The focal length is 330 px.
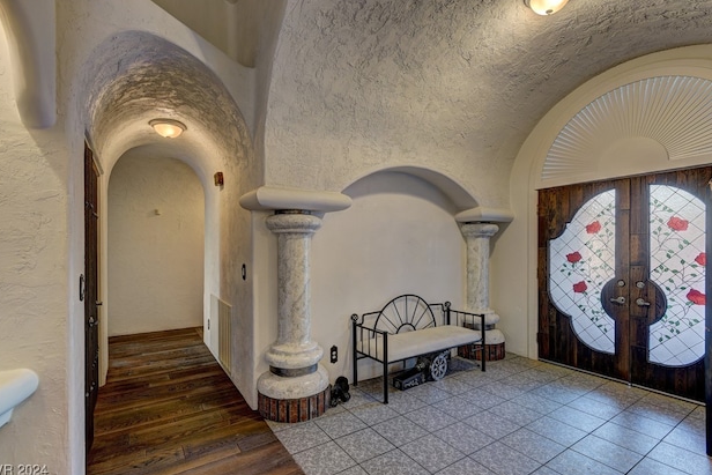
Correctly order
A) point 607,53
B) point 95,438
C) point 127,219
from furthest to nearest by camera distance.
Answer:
1. point 127,219
2. point 607,53
3. point 95,438

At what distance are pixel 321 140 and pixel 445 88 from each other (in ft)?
4.05

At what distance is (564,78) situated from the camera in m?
3.33

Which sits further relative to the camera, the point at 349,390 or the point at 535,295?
the point at 535,295

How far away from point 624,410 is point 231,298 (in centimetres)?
358

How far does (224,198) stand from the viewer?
3528 mm

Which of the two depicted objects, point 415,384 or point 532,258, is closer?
point 415,384

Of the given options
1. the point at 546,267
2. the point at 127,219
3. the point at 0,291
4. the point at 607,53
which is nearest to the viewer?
the point at 0,291

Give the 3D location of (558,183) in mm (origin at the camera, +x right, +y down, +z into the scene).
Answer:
(2236, -599, 3706)

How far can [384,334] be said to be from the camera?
282 centimetres

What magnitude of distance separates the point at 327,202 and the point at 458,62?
1.61 m

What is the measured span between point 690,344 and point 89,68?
15.4 feet

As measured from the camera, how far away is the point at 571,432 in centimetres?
241

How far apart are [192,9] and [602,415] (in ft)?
14.5

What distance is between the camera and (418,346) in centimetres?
307

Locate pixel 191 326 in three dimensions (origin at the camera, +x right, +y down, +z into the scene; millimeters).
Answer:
(-2806, 1514, 5650)

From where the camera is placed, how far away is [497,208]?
399cm

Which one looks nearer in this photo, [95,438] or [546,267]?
[95,438]

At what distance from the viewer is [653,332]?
10.1ft

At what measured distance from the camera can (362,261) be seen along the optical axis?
3.37 meters

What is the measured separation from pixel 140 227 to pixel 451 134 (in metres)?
4.88

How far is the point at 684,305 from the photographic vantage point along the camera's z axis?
9.55ft

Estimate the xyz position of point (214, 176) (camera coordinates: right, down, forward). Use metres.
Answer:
(-1.62, -0.70, 3.79)
